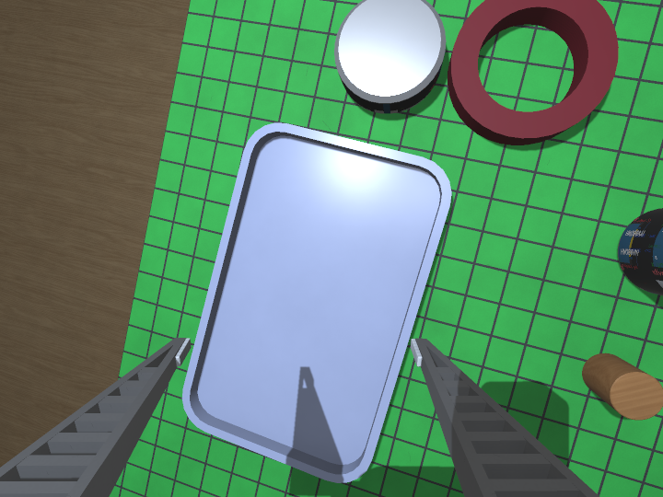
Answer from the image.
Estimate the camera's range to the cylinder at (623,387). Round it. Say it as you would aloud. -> twenty-seven centimetres
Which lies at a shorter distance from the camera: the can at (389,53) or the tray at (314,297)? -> the can
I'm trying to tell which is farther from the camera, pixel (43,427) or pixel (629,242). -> pixel (43,427)
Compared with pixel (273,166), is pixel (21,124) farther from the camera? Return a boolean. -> true
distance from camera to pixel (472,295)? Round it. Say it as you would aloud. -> thirty-two centimetres
